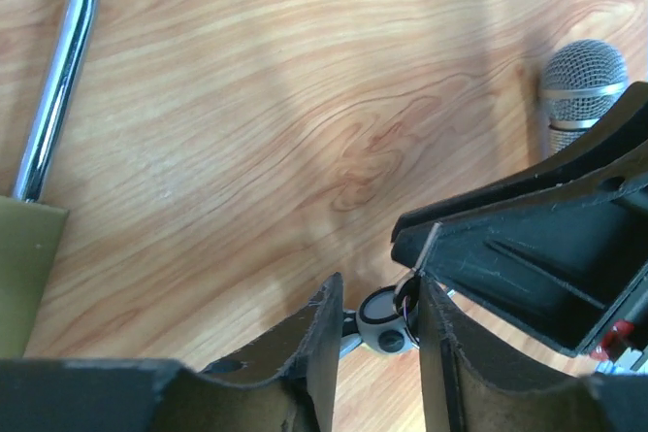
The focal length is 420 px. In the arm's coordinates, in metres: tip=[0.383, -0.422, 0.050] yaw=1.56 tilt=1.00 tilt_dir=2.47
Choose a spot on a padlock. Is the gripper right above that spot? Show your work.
Padlock: pixel (13, 225)
Going straight down, the gripper lands at: (322, 268)
Offset right in the image ≈ -0.095 m
Offset up in the image ≈ 0.028 m
Image right, in the arm's axes = (cos(yaw), sin(yaw)) = (cos(1.56), sin(1.56)) = (0.011, 1.000)
Image up, in the arm's axes = (-sin(yaw), cos(yaw)) = (-1.000, 0.011)
Move = offset right × image right + offset up × image up = -0.095 × (0.011, 1.000) + 0.028 × (-1.000, 0.011) = (-0.029, -0.095) m
Target = tip + move = (0.383, -0.422) + (-0.029, -0.095) = (0.354, -0.517) m
Length of the move = √((-0.029)² + (-0.095)²) = 0.099 m
Lined up (within 0.02 m)? 0.099 ≥ 0.02, so no
